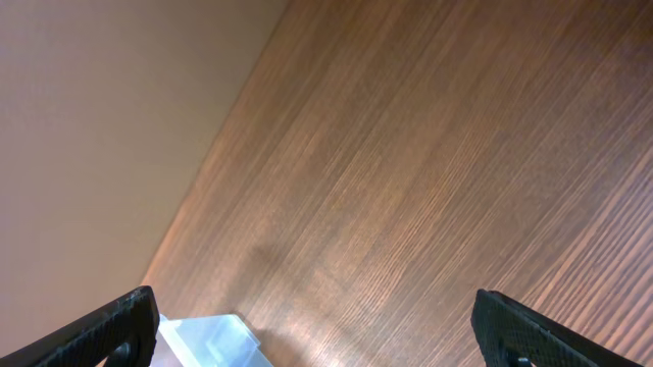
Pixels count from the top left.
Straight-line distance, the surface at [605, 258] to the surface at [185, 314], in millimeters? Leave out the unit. 571
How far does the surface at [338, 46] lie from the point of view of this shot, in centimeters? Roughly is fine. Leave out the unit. 49
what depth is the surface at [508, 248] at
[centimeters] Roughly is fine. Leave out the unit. 35
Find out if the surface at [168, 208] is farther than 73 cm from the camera no
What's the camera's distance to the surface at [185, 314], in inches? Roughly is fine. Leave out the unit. 22
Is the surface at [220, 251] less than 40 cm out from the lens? no
